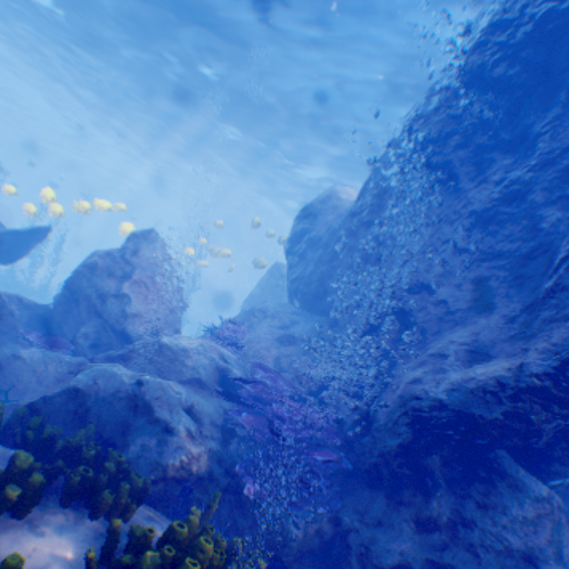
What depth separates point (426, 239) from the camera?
1011 centimetres

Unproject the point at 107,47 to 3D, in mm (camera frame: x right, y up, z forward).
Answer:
(-8133, 10557, 24652)

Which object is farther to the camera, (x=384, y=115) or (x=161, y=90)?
(x=161, y=90)

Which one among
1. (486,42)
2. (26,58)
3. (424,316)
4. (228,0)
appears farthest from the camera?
(26,58)

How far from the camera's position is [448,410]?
655cm

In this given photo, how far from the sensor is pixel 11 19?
1032 inches

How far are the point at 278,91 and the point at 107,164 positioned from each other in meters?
42.5

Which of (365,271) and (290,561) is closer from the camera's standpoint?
(290,561)

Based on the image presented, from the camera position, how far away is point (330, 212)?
14.6 metres

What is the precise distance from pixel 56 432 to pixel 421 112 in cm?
890

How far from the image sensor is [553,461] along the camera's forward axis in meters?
6.75

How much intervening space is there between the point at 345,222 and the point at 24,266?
3829cm

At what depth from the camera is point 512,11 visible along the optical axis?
945cm

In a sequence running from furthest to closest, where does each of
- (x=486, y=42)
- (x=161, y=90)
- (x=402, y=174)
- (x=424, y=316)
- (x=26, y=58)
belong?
(x=26, y=58)
(x=161, y=90)
(x=402, y=174)
(x=486, y=42)
(x=424, y=316)

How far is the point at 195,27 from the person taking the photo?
64.1 feet

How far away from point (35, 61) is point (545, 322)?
3321cm

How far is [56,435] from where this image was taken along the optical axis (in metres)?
6.17

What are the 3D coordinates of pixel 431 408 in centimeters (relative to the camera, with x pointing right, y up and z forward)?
(190, -166, 657)

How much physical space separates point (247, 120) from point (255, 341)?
16947 millimetres

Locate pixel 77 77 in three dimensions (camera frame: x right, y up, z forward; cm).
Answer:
(-1212, 1173, 3109)

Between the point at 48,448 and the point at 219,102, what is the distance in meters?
22.4

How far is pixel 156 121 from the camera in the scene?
110 feet

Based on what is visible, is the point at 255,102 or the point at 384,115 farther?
the point at 255,102
